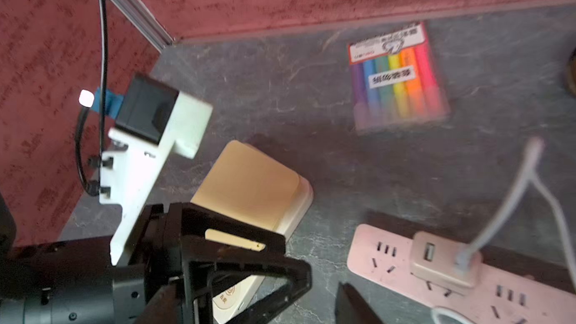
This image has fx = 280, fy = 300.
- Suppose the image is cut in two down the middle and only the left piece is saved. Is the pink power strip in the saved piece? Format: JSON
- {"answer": "no"}
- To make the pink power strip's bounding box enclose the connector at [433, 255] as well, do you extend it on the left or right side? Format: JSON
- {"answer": "left"}
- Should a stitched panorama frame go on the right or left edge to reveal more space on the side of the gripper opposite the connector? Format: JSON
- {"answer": "left"}
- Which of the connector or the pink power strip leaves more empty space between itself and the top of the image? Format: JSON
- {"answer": "the pink power strip"}
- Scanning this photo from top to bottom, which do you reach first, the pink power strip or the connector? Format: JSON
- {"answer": "the connector"}
